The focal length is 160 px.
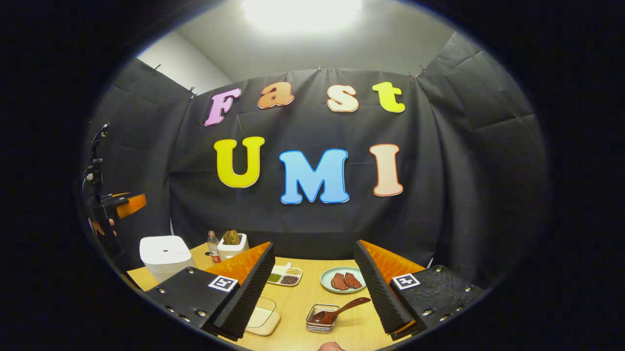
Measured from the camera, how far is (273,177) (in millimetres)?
830

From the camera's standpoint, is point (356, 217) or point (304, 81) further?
point (304, 81)

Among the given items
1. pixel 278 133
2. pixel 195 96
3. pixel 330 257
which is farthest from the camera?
pixel 195 96

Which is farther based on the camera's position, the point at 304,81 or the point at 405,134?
the point at 304,81

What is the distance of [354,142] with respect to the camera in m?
0.821

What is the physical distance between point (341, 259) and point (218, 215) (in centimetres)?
79.1

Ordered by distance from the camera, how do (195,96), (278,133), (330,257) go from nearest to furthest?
(330,257), (278,133), (195,96)

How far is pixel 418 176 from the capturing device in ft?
2.400

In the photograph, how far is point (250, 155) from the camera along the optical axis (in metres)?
0.835

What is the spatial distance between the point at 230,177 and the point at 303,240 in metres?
0.587

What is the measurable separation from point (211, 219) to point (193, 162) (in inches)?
18.30

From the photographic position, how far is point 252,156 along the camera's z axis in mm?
835

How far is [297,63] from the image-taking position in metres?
1.916

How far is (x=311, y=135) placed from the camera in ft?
2.766

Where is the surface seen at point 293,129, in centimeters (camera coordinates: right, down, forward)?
(-11.3, -31.5, 85.2)

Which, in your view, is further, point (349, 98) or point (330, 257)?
point (349, 98)

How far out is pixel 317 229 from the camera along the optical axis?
78.7cm

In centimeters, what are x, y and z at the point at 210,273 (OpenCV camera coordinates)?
(-6.3, 6.6, 6.2)

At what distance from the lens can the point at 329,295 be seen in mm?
426

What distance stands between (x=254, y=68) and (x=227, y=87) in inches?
70.34

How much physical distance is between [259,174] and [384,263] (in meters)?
0.829

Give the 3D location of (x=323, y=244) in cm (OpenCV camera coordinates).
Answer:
(5.7, 40.8, 77.3)

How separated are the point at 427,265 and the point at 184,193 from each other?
5.643ft
